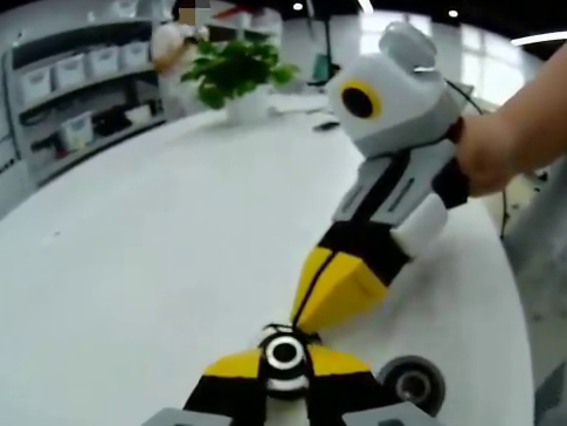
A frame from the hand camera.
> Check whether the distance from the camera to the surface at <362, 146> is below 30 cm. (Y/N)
Y.
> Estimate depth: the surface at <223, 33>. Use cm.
277.4 cm.
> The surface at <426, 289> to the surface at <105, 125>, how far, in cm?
252.6 cm.
